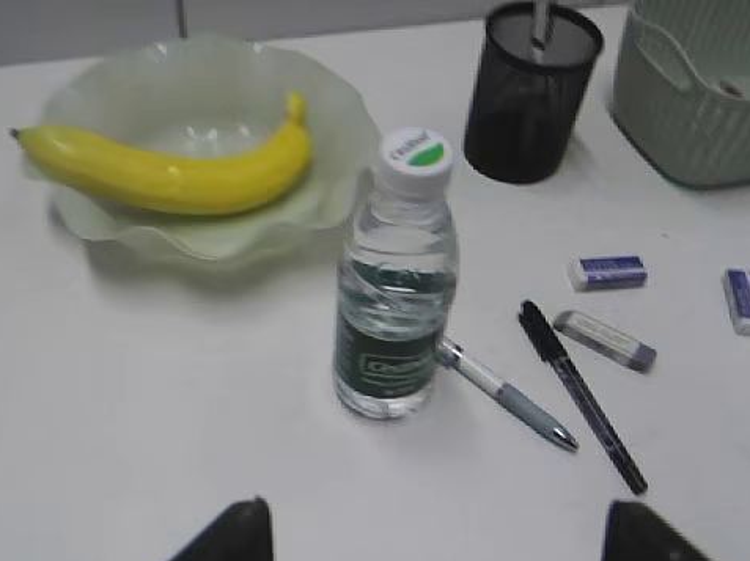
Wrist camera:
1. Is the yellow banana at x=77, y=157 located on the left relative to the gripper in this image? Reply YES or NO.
YES
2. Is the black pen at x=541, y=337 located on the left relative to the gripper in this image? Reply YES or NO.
NO
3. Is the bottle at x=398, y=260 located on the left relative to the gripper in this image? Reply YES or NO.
YES
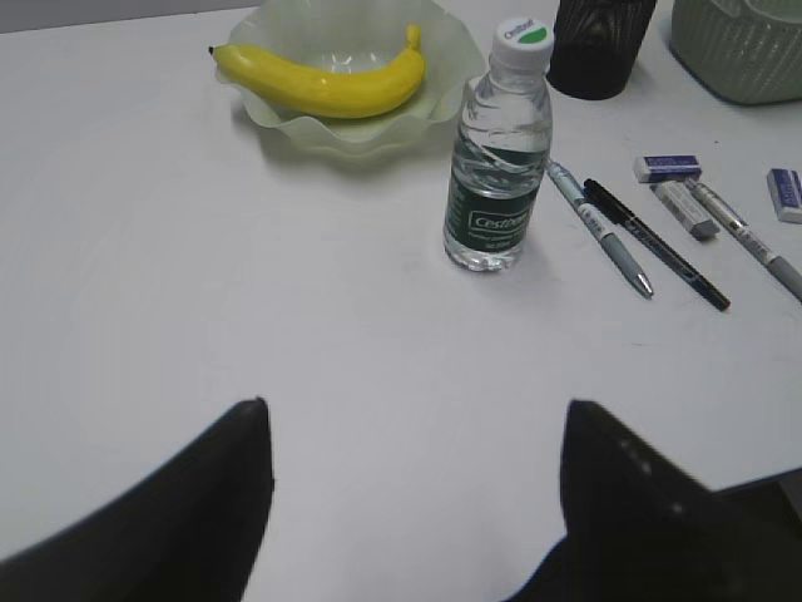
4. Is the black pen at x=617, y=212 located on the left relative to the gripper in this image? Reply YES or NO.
NO
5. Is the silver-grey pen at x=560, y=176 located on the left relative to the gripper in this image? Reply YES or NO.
NO
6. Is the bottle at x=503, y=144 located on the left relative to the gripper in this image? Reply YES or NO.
NO
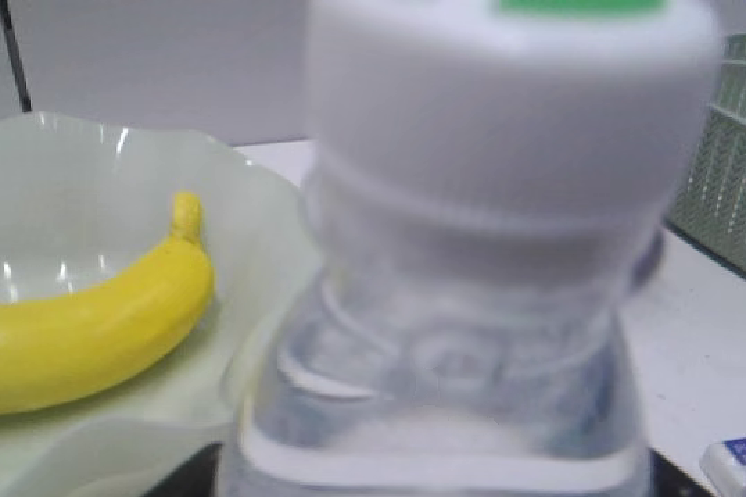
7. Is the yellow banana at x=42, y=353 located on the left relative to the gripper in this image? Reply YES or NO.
YES
